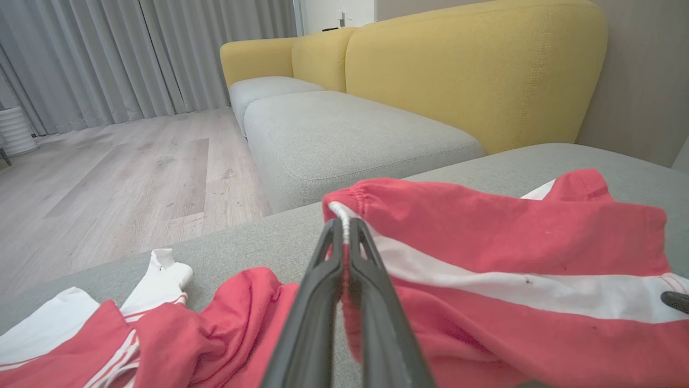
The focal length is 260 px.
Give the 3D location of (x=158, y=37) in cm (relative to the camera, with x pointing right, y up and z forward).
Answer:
(-195.4, 177.3, 266.1)

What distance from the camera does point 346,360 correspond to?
187mm

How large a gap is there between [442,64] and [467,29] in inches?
4.75

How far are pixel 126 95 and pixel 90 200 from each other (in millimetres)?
2165

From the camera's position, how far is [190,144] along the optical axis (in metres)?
1.976

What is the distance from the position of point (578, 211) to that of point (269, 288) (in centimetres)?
26.0

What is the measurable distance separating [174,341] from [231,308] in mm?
50

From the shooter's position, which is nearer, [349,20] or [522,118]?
[522,118]

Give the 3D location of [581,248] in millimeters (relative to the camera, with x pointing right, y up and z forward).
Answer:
(184, -33, 198)

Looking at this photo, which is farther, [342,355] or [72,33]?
[72,33]

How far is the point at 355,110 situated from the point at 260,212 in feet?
1.850

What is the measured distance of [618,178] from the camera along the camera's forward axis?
40.8 cm

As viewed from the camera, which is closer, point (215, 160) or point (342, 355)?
point (342, 355)

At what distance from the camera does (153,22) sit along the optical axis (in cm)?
259.0

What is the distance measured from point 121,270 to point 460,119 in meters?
0.902

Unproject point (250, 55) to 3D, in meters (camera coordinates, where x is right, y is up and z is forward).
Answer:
(-0.870, 1.384, 2.387)

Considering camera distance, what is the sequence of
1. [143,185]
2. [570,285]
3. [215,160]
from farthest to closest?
1. [215,160]
2. [143,185]
3. [570,285]

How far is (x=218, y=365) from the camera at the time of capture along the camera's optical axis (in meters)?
0.166

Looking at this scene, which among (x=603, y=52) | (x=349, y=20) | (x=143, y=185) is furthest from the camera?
(x=349, y=20)

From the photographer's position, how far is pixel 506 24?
654 mm

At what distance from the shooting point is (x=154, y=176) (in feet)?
4.846

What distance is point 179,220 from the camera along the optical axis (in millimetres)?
1089

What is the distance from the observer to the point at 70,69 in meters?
2.467
